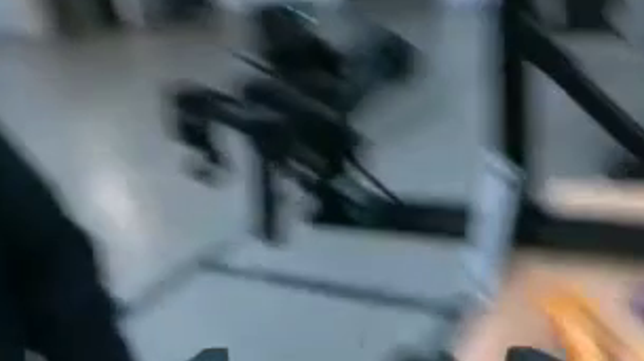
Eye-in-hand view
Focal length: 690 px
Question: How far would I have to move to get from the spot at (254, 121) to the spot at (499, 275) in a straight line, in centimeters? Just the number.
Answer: 31.1

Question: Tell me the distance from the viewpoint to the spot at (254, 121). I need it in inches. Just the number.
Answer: 28.7

